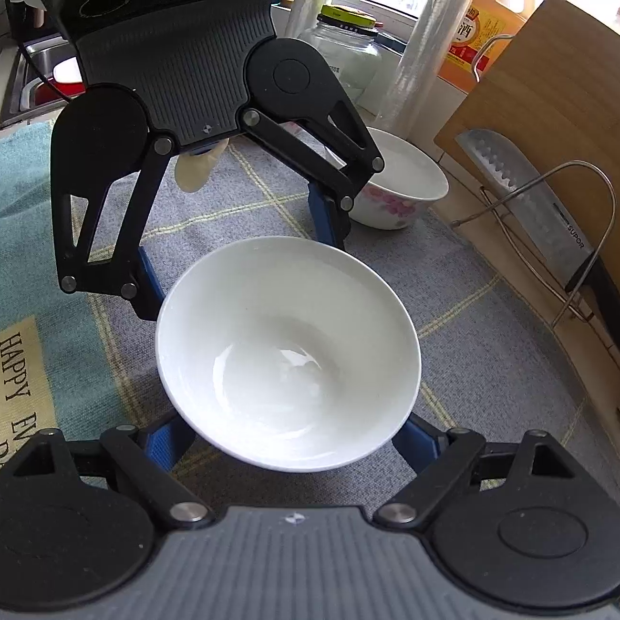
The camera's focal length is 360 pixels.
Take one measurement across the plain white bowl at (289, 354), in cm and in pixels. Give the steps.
Physical size ≈ 9.7 cm
Edges: (160, 313), (416, 394)
Size in the image = √((416 − 160)² + (394 − 313)²) = 269 px
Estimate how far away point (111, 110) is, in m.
0.104
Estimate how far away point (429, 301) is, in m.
0.258
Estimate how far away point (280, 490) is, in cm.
16.2
